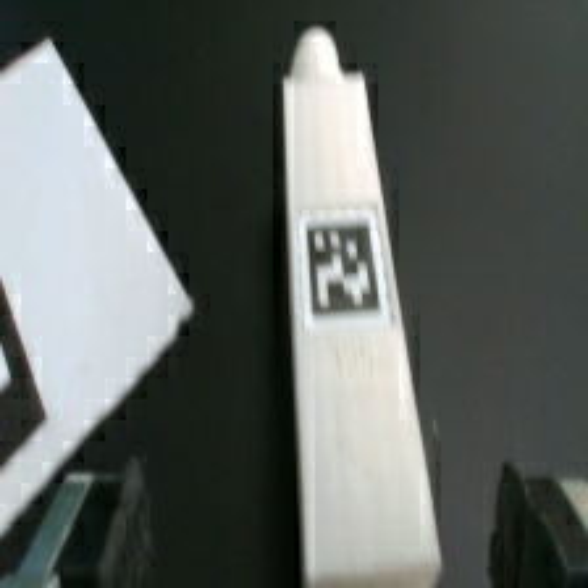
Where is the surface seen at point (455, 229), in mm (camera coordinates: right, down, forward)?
(64, -14, 170)

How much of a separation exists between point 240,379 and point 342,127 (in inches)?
2.41

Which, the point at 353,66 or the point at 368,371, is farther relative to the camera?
the point at 353,66

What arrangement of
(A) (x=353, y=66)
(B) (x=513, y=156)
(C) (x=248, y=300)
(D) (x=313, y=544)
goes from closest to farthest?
(D) (x=313, y=544), (C) (x=248, y=300), (B) (x=513, y=156), (A) (x=353, y=66)

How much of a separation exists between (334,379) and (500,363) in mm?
73

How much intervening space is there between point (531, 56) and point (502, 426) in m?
0.13

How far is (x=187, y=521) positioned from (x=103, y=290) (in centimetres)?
6.4

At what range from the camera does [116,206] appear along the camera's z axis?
0.17 metres

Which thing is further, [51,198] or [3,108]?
[3,108]

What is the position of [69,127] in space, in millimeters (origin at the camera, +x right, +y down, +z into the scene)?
(-104, -42, 190)

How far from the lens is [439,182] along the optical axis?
0.18 meters

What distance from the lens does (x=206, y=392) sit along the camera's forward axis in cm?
14.2

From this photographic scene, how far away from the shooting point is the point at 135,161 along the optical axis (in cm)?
18.3

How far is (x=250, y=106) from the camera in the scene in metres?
0.20

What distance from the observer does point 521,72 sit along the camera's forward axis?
208 mm

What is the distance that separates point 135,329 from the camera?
151mm

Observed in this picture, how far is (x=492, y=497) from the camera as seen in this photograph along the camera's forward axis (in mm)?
130

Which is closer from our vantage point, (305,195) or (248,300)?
(305,195)

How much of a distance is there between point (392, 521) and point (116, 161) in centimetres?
14.8

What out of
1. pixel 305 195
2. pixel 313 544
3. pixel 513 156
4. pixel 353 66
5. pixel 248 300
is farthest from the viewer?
pixel 353 66

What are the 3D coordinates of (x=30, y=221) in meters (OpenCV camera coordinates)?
(-0.109, -0.015, 0.169)

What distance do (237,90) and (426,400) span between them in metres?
0.12

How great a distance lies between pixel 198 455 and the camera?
0.13 meters
